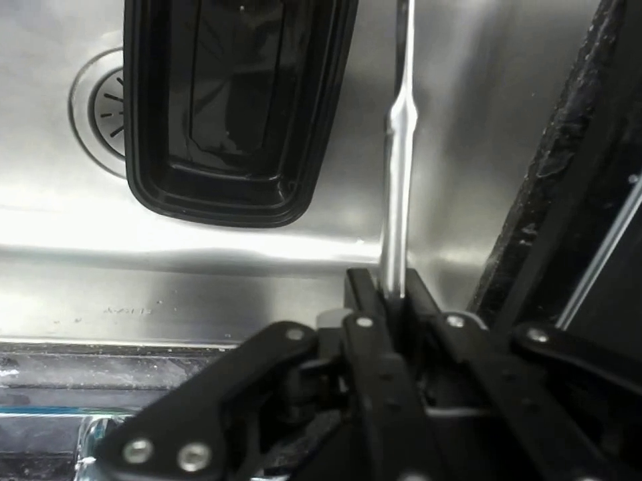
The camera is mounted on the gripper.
(1) Find the depth of point (x=396, y=288).
Solution: 15.7 cm
(2) Find the depth of the silvery knife at (x=401, y=150).
Solution: 15.2 cm
(3) Find the depth of point (x=81, y=440).
Solution: 37.6 cm
